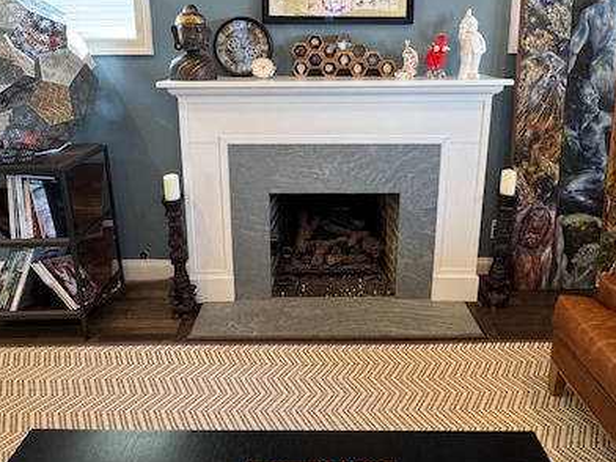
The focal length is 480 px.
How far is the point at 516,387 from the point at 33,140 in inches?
94.7

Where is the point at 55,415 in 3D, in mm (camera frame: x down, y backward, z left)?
(699, -2040, 961)

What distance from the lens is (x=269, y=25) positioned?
2.44 m

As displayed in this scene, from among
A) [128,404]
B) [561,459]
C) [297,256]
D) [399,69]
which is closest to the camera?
[561,459]

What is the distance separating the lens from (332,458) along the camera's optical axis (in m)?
1.24

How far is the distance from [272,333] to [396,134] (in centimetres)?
118

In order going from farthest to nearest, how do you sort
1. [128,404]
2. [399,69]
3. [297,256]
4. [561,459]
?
1. [297,256]
2. [399,69]
3. [128,404]
4. [561,459]

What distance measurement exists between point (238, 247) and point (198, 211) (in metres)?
0.28

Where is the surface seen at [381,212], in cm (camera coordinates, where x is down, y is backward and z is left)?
(-12, -292, -46)

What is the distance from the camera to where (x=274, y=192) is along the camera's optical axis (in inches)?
99.4

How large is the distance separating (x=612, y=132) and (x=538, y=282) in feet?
3.11

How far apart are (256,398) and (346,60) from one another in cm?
163

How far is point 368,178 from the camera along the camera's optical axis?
2.47 meters

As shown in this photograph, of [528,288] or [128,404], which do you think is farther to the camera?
[528,288]

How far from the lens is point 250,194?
99.8 inches

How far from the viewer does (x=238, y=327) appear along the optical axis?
2.51 m

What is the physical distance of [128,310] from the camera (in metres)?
2.75

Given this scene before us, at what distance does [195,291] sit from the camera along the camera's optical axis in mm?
2689

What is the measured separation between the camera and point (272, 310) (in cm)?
265

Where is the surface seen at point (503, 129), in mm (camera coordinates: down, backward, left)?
(-572, -2551, -1107)

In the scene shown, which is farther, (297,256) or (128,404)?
(297,256)

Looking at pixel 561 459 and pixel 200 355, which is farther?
pixel 200 355

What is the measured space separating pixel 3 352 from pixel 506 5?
3.01 meters
